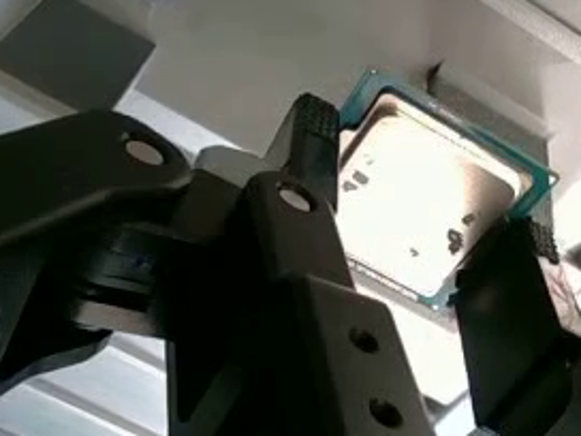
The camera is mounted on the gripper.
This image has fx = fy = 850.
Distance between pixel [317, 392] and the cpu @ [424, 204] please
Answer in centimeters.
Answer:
7.5
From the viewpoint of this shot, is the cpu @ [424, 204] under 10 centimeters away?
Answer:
nope
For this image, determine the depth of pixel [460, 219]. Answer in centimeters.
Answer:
15.1
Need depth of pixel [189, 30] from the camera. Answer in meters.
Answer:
0.212
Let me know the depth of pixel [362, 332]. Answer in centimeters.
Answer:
9.1
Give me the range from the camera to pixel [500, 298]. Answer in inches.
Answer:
5.6
